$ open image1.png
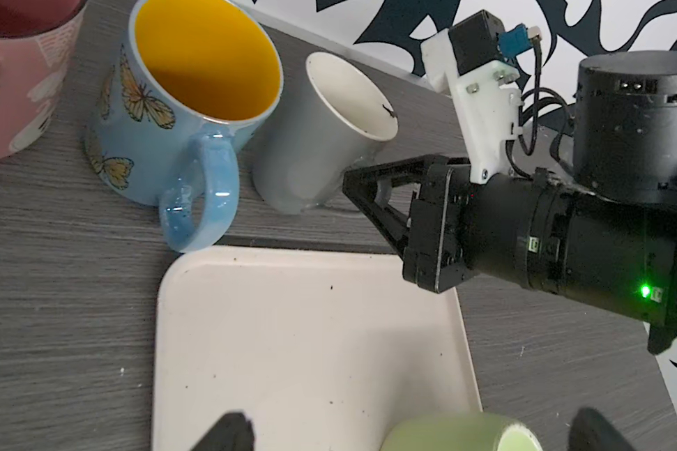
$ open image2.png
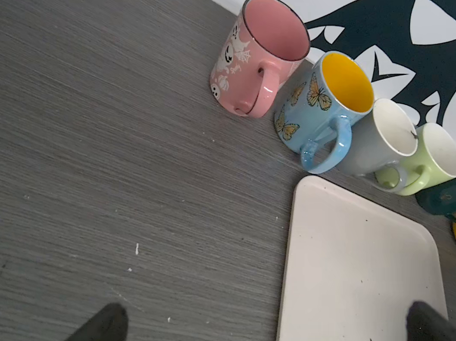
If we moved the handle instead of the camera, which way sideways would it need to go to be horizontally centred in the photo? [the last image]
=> Left.
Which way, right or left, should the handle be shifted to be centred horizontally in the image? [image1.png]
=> Right.
